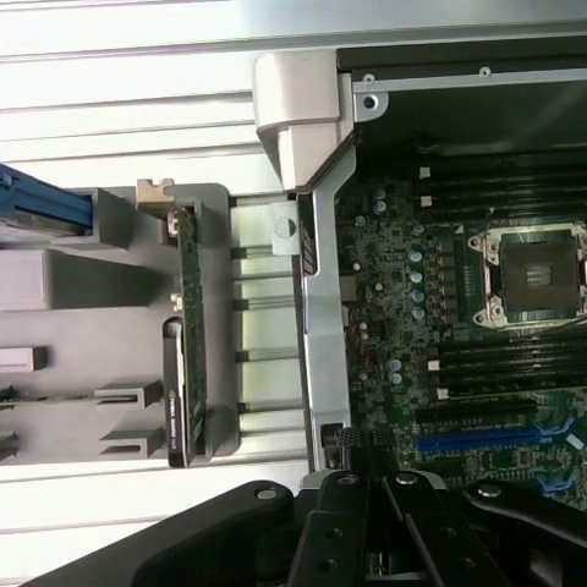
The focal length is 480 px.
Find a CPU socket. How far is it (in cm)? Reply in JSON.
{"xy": [538, 269], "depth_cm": 35.4}
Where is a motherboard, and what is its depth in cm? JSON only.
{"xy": [532, 299], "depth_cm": 35.4}
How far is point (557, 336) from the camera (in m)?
0.354
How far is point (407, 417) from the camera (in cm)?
35.5
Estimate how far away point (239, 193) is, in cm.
36.9
